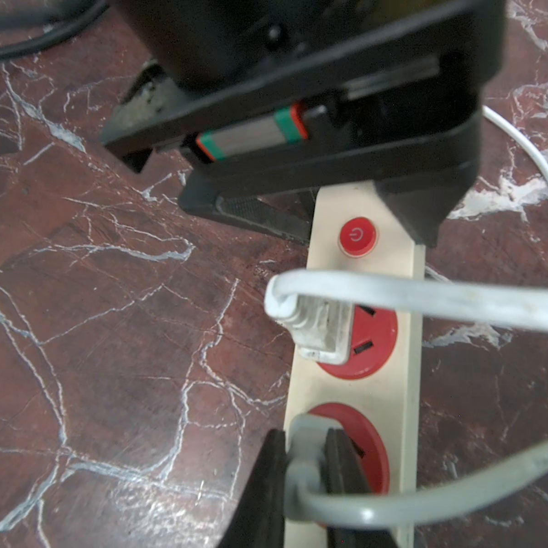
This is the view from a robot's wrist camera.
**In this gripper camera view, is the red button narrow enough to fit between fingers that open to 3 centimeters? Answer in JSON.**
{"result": true}

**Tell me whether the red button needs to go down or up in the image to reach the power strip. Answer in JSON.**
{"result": "down"}

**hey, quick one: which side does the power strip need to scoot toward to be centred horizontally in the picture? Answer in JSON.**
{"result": "left"}

